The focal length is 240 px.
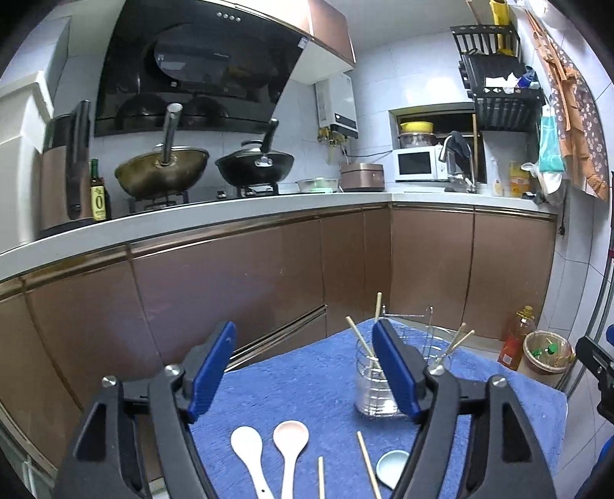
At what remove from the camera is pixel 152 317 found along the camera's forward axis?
1.316ft

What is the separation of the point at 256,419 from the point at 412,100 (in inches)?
78.44

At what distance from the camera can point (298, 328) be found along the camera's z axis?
73.2 cm

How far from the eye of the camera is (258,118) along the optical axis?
3.571 ft

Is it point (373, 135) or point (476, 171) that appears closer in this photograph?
point (476, 171)

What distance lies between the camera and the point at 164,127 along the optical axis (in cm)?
39.3

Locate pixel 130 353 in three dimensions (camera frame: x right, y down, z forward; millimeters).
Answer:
(-369, 214, 357)

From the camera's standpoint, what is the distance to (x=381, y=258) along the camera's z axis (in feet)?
3.81

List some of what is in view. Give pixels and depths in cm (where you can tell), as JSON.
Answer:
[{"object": "white spoon", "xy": [249, 451], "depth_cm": 23.7}, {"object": "blue towel", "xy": [307, 385], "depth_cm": 39.5}, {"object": "pink spoon", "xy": [290, 439], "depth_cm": 25.7}, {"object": "pale blue spoon", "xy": [391, 464]}]

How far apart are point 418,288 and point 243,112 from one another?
4.245 feet

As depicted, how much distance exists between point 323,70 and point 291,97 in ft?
0.93

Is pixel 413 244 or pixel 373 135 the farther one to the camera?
pixel 373 135

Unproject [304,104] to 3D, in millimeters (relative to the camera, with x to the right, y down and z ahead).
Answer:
(-18, -1009, 1427)

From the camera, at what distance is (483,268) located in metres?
0.91

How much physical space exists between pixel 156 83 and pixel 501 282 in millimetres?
1724

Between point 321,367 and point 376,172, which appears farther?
point 376,172

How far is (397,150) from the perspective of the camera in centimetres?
158.1

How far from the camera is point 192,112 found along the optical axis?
0.84 meters
